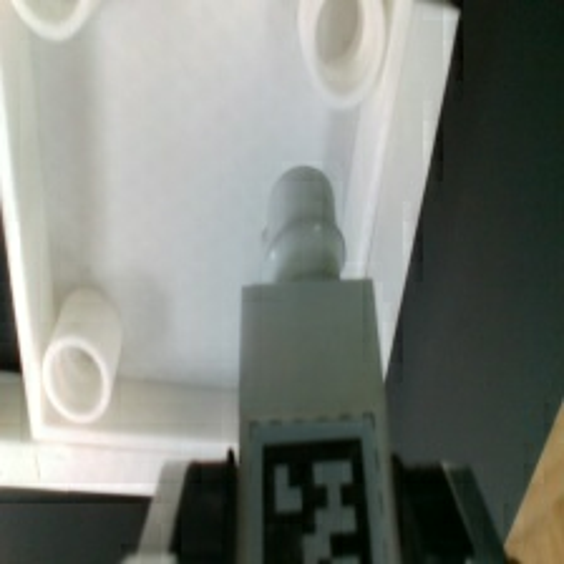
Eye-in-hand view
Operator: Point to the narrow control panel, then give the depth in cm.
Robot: No narrow control panel in view.
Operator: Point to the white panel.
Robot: (177, 202)
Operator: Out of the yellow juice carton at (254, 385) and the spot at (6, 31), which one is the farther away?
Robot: Not in this picture.
